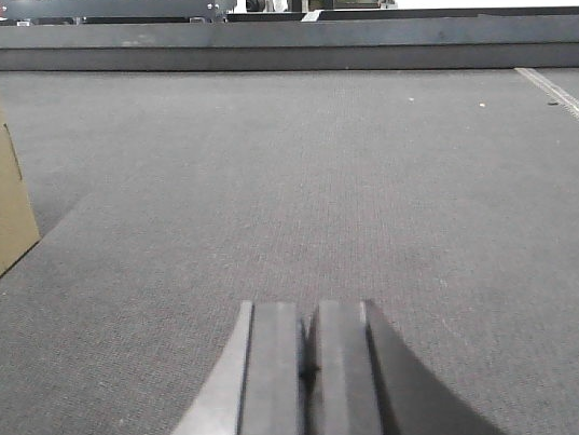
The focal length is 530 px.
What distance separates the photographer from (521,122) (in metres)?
0.629

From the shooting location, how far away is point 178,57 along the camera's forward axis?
0.917 metres

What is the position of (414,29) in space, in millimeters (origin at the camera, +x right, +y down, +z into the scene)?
(204, -307, 856)

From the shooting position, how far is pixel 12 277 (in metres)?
0.393

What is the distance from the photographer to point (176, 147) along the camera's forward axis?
608 mm

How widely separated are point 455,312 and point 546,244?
0.113 m

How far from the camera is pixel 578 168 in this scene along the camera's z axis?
510 millimetres

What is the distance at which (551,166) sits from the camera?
51.8 centimetres

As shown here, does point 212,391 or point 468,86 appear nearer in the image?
point 212,391

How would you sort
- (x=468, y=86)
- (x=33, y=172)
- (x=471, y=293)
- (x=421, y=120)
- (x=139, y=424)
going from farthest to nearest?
(x=468, y=86), (x=421, y=120), (x=33, y=172), (x=471, y=293), (x=139, y=424)

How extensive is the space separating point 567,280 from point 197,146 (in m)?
0.402

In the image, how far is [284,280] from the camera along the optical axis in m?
0.373

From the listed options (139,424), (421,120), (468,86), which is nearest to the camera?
(139,424)

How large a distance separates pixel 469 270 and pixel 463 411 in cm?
31.3

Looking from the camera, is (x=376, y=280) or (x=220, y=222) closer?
(x=376, y=280)

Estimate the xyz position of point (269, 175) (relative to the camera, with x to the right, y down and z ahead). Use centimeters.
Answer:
(-2.0, -4.2, 52.9)

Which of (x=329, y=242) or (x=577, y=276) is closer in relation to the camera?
(x=577, y=276)

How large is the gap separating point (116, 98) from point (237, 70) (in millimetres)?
225

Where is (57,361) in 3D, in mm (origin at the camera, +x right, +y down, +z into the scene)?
(-133, 82, 317)

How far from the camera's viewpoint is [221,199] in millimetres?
487

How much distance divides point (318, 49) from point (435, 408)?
0.868 m

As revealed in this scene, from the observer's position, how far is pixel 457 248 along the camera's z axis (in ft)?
1.311

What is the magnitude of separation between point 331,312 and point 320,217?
0.343 meters
